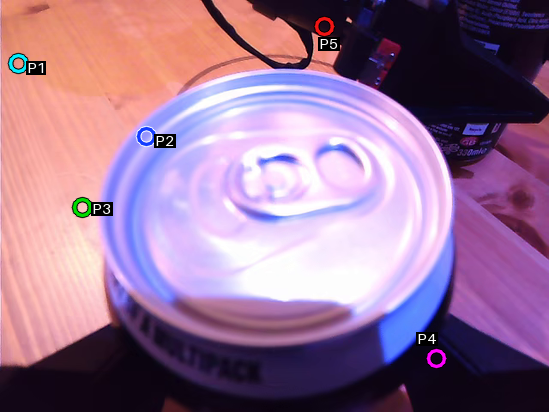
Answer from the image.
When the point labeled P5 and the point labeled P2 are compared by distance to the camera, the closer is the point labeled P2.
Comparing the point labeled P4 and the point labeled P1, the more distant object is the point labeled P1.
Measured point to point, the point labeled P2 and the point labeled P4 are 8.7 cm apart.
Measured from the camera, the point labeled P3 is 20.4 cm away.
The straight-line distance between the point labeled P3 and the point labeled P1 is 16.7 cm.
